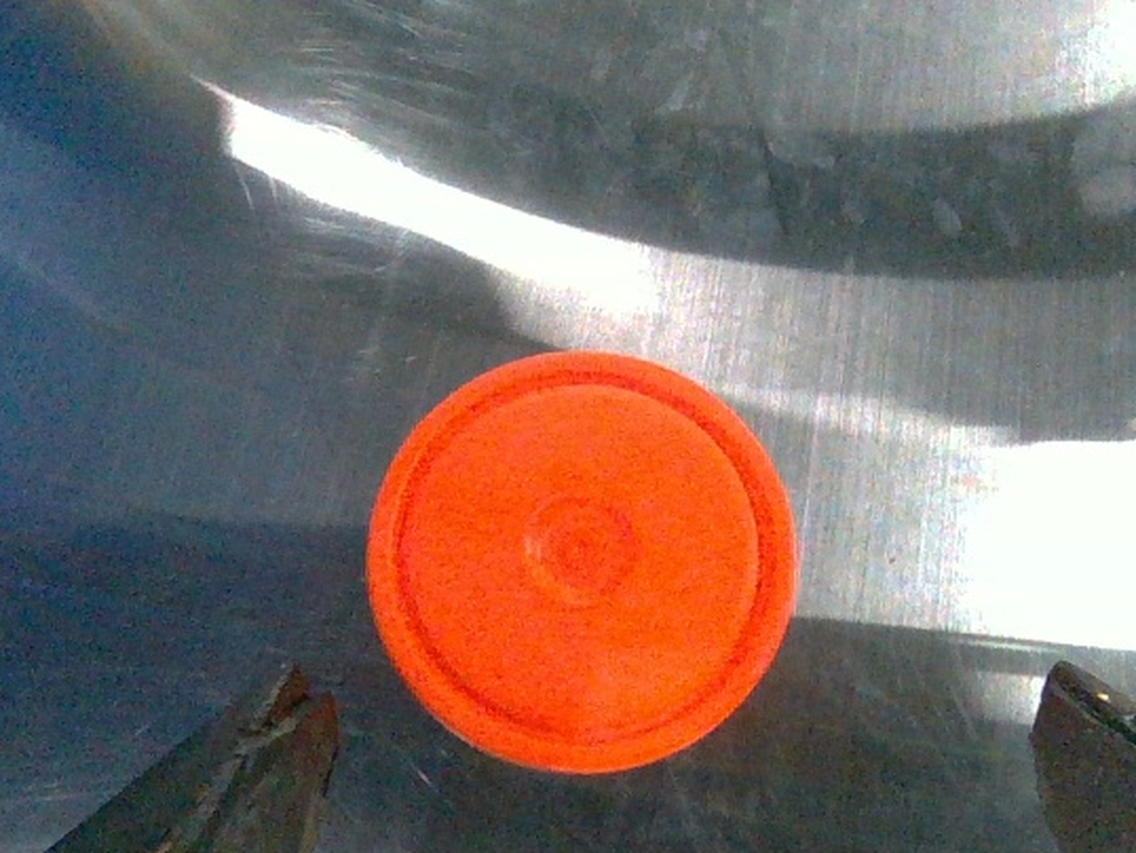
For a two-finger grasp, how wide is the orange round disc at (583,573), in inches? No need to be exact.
2 inches.
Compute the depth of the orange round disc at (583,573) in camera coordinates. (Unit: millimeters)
91 millimeters.
